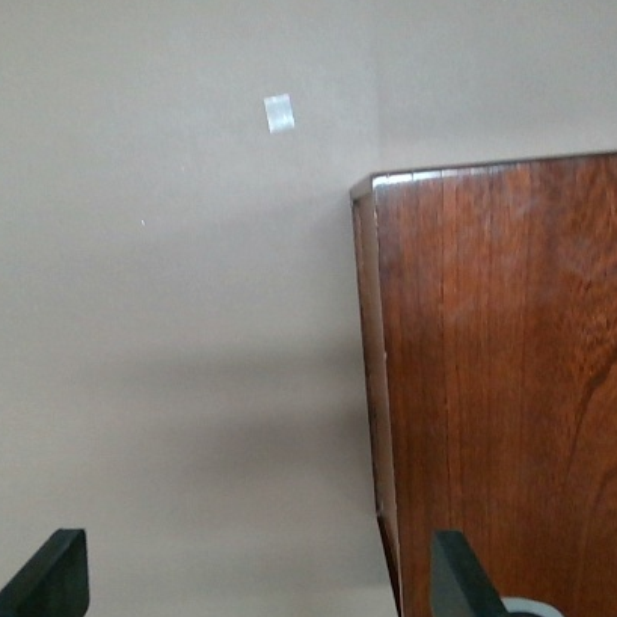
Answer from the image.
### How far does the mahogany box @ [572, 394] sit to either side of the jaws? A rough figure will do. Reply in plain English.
The left-right offset of the mahogany box @ [572, 394] with respect to the end effector is 19 centimeters to the right.

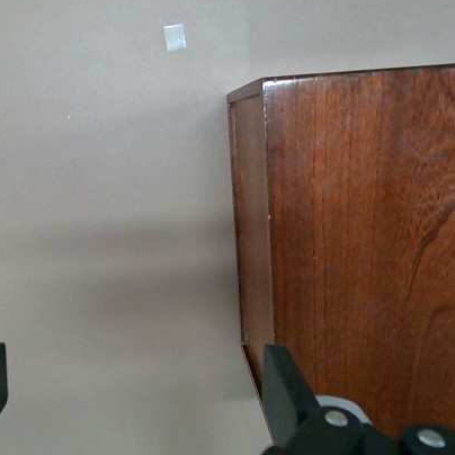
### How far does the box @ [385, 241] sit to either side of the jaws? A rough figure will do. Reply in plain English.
The left-right offset of the box @ [385, 241] with respect to the end effector is 20 centimeters to the right.

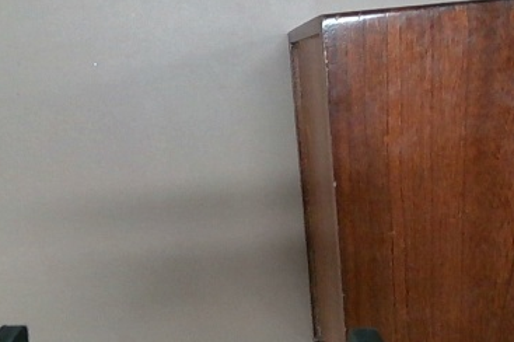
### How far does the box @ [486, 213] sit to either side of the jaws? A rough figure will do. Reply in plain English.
The left-right offset of the box @ [486, 213] with respect to the end effector is 19 centimeters to the right.

